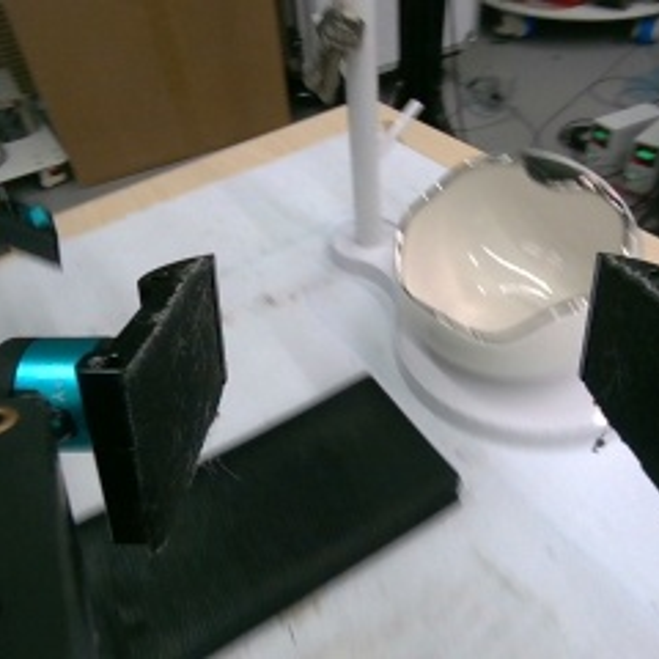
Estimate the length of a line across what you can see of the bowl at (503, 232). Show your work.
Physical span ≈ 12.7 cm
Opposite edges: (450, 364), (562, 156)
Apparent span = √((562 - 450)² + (364 - 156)²) = 236 px
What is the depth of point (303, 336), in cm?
41.0
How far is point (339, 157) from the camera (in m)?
0.586
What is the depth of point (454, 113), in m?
2.145
